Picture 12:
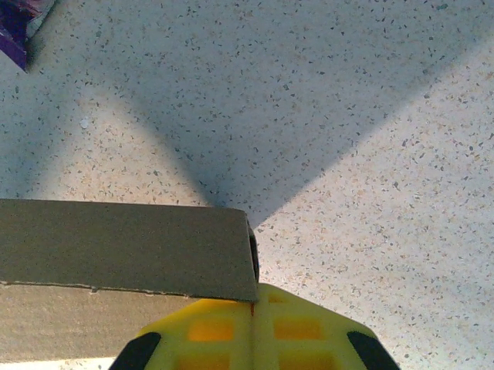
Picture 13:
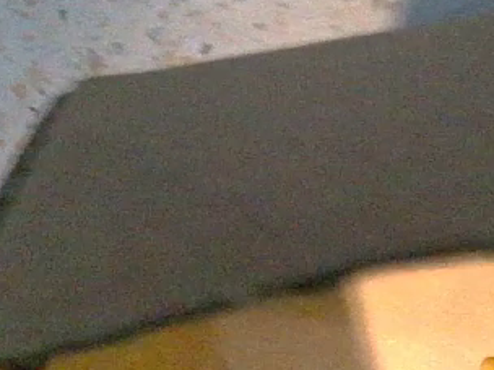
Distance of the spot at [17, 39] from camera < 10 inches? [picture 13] Yes
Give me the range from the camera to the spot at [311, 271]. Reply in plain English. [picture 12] 9.7 inches or so.
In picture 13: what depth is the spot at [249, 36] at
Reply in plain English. It's roughly 4.8 inches from the lens.
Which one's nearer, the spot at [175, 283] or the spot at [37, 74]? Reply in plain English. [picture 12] The nearer one is the spot at [175, 283].
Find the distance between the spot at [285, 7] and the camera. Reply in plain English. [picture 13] Around 4.8 inches.
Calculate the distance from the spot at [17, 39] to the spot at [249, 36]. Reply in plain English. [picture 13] That's roughly 1.7 inches.
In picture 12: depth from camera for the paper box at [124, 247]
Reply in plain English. Roughly 3.5 inches from the viewpoint.
